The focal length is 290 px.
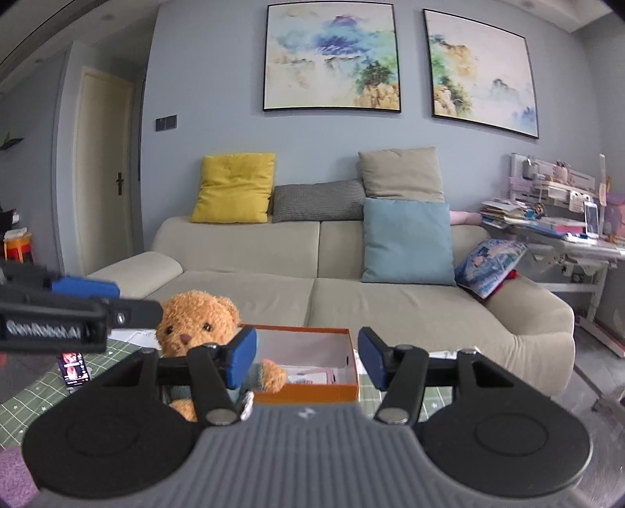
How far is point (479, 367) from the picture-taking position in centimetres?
8.1

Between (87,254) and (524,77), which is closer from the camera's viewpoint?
(524,77)

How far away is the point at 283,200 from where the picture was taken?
1483mm

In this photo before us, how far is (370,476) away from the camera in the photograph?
0.042 metres

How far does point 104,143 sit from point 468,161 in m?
3.137

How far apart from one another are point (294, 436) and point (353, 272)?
1334mm

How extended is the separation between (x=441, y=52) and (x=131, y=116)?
10.015 ft

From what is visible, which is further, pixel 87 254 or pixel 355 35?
pixel 87 254

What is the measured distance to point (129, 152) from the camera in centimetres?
260.4

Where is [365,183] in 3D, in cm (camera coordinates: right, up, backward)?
(29.8, 41.8, -146.9)

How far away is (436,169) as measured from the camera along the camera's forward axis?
140.3 cm

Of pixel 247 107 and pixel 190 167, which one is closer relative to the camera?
pixel 247 107

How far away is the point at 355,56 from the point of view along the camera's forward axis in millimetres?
1318

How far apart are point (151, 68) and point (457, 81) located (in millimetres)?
1961

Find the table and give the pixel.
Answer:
(23,410)

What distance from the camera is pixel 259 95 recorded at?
1460 millimetres

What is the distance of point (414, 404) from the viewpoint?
0.065m

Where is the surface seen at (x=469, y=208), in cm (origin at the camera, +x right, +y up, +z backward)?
(92.2, 31.7, -147.8)

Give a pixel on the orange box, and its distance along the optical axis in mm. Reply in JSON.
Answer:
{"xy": [313, 391], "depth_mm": 452}
